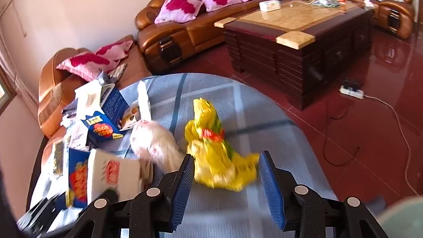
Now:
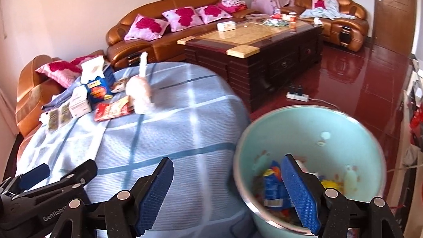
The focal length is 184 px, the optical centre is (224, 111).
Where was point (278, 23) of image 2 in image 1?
[328, 3]
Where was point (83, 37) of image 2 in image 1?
[109, 24]
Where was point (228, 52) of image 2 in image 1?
[277, 39]
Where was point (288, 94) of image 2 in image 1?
[342, 89]
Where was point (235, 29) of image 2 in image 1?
[280, 9]
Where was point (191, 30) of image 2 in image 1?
[229, 10]
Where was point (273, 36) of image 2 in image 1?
[326, 20]
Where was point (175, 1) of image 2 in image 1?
out of view
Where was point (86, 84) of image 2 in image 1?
[84, 120]
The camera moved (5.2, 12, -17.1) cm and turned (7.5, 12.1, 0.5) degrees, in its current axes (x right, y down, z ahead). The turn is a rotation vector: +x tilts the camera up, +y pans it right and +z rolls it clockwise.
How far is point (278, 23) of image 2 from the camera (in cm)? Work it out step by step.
In image 1: (328, 3)
Lens distortion: too large to triangulate
Depth ≈ 150.4 cm
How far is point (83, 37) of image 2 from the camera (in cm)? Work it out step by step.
In image 1: (109, 24)
Lens distortion: too large to triangulate
Depth ≈ 186.7 cm
